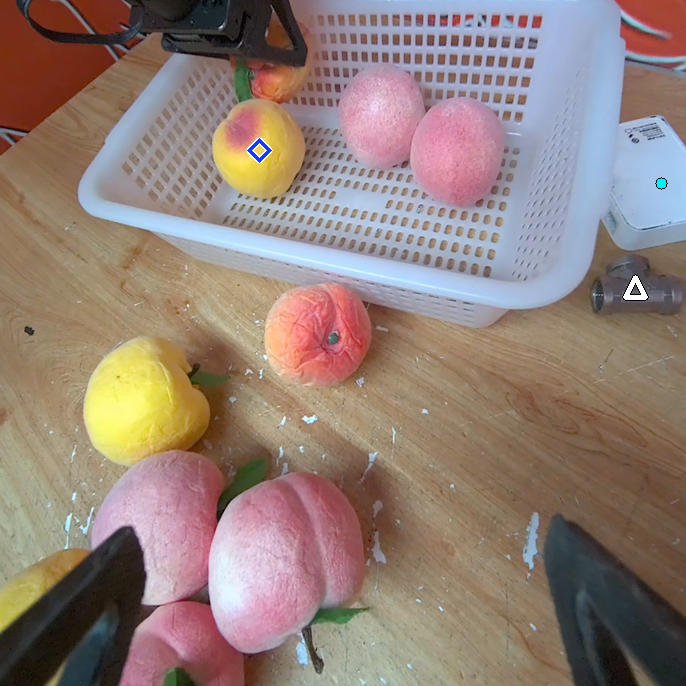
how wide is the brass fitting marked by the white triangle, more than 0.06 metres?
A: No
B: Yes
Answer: A: No
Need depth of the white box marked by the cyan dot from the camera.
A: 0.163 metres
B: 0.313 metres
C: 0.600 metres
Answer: B: 0.313 metres
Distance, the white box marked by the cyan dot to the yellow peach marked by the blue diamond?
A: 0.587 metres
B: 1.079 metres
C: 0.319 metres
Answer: C: 0.319 metres
